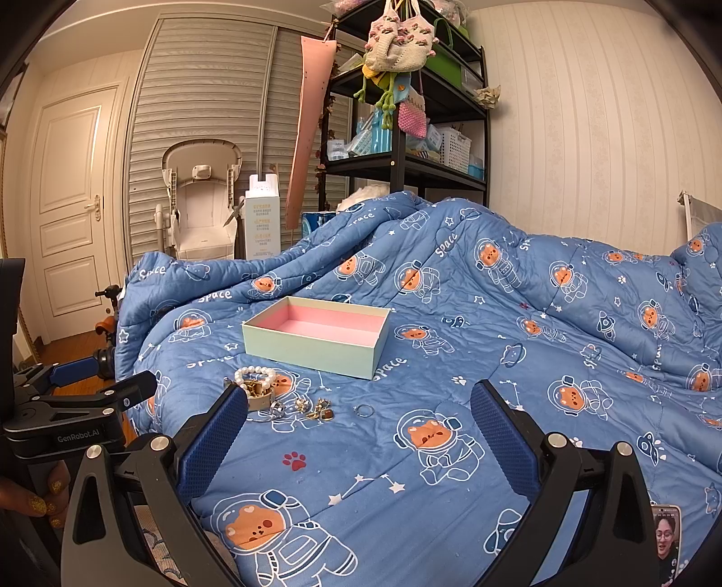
The distance from the camera to the spot at [455, 171] is 1.088 m.
The straight-line distance between the spot at [455, 171] and the spot at [320, 469] is 1.240 m.
The camera sees the spot at [455, 156] at a depth of 1.127 m.
Measured in 3D, the distance from the spot at [284, 96] to the spot at [455, 156] is 1.254 m.
The spot at [321, 137] lies at roughly 1.120 m from the camera.
